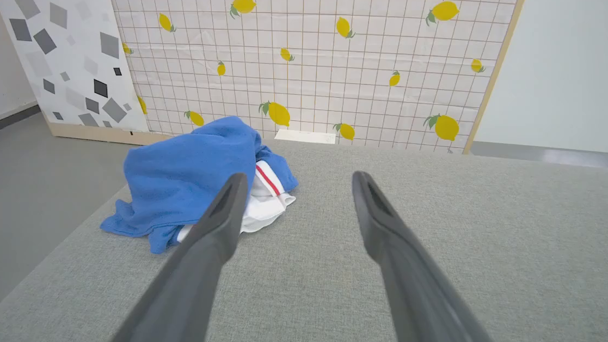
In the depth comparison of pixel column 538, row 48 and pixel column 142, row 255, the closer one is pixel column 142, row 255.
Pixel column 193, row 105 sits 991 mm from the camera.
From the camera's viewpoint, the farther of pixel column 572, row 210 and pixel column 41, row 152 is pixel column 41, row 152.
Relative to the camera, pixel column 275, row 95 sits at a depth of 930 mm.
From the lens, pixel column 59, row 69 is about 966 mm away.
